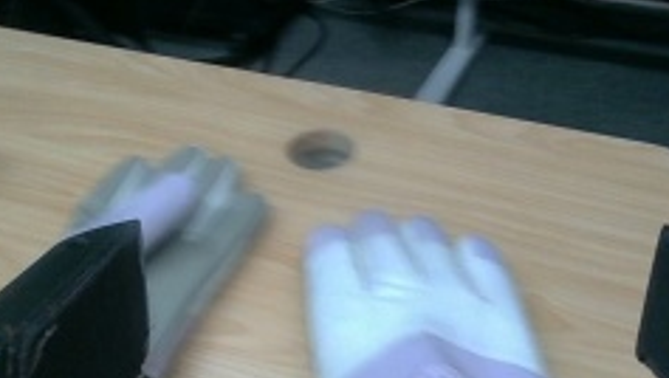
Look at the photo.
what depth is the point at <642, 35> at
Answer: I'd estimate 185.2 centimetres.
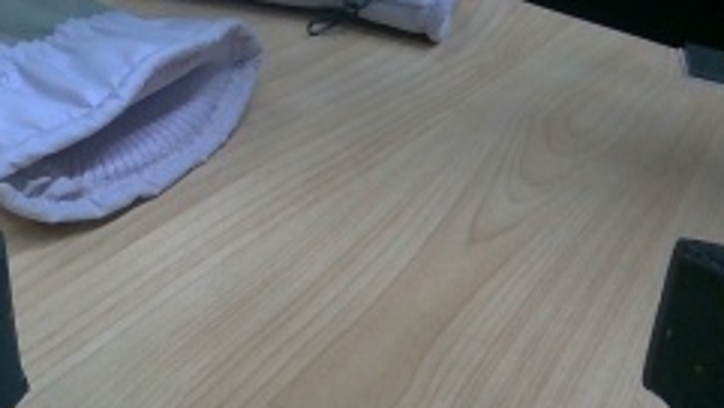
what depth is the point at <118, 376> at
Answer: I'd estimate 14.6 centimetres.
